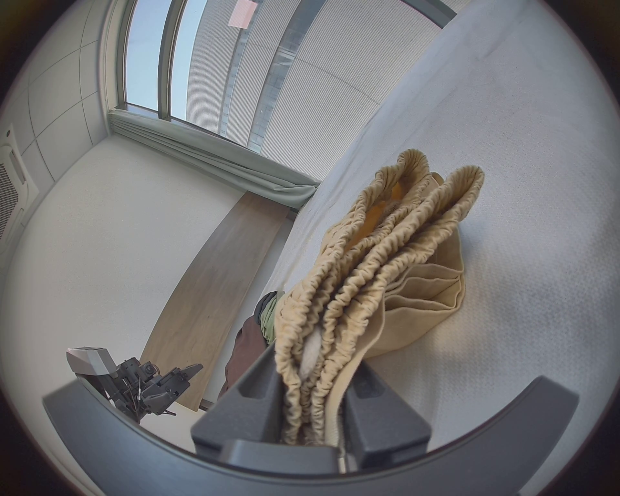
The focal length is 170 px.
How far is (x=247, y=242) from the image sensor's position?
1.092 metres

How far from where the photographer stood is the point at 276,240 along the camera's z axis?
1.191m

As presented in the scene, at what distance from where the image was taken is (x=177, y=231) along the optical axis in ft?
3.141

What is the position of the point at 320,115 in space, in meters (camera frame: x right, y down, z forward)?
(0.071, -0.811, 0.853)

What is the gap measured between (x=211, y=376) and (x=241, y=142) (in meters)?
1.548

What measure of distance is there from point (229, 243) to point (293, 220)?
0.534m

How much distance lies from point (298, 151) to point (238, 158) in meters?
0.432

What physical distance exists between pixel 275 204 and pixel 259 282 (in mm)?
646

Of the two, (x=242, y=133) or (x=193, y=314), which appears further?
(x=242, y=133)

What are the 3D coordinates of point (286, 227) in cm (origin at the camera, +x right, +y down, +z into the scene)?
(-16.8, -16.8, 127.7)

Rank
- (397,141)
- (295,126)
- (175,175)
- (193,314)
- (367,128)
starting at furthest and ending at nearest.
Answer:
(175,175) > (295,126) > (193,314) > (367,128) > (397,141)

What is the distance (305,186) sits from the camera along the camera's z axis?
1.128 m

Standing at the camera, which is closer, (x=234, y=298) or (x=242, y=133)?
(x=234, y=298)

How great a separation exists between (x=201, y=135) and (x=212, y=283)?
1065 mm

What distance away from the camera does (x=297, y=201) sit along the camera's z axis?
1179 mm

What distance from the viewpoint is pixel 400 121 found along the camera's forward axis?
0.287 meters

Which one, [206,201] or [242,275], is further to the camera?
[206,201]

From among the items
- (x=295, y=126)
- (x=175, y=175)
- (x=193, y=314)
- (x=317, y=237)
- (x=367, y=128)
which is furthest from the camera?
(x=175, y=175)

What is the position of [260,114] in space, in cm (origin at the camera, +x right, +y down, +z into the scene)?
(-32.5, -90.4, 91.7)

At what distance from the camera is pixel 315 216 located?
62.2cm

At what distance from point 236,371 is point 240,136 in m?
1.412

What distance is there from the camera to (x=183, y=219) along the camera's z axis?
1009 mm

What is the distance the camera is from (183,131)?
934 millimetres
